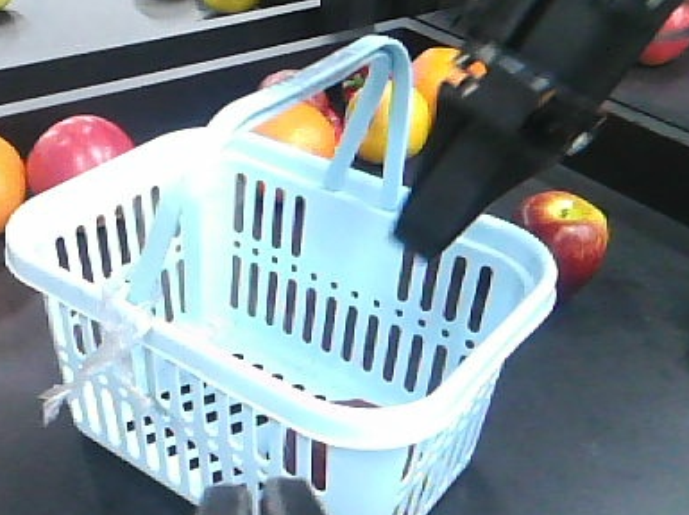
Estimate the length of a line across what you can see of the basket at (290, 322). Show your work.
True size ≈ 29.0 cm
Edge pixels: (160, 138), (425, 513)
Size in pixels = √((425 − 160)² + (513 − 138)²) = 459 px
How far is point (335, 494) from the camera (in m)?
0.434
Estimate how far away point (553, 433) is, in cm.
58.3
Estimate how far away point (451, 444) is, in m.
0.490
